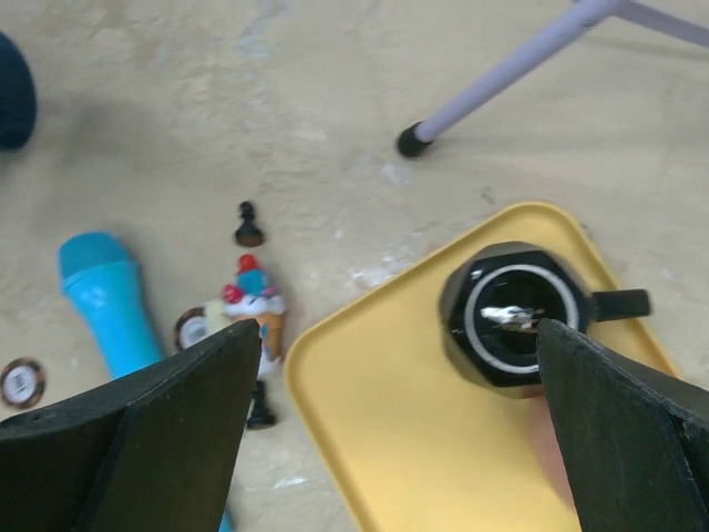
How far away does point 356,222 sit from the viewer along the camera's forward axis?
1.136 feet

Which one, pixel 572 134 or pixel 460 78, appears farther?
pixel 460 78

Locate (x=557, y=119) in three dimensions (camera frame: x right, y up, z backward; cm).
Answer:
(14.0, 10.1, -32.0)

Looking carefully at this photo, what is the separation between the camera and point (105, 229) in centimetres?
39.7

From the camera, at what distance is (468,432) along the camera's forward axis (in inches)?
12.00

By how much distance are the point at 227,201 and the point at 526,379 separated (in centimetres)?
26.3

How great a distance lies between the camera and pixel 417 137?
1.041ft

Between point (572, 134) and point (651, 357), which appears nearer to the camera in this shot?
point (651, 357)

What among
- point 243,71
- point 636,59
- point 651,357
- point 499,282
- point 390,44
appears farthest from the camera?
point 243,71

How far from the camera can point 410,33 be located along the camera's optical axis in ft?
1.168

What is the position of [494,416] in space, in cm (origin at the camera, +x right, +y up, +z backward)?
(9.1, -9.7, -30.2)

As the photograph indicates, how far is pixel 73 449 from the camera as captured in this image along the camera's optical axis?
0.068 metres

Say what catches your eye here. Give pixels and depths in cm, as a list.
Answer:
- black pawn (247, 227): 35.2 cm
- black pot (509, 311): 20.3 cm
- yellow tray (387, 444): 31.7 cm
- ice cream toy (253, 293): 32.0 cm
- blue toy microphone (111, 293): 34.4 cm

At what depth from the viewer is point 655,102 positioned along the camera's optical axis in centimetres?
30.5

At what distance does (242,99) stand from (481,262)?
257mm

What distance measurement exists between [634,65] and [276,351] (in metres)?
0.313

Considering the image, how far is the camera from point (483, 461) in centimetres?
30.0

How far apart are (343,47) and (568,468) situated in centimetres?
33.9
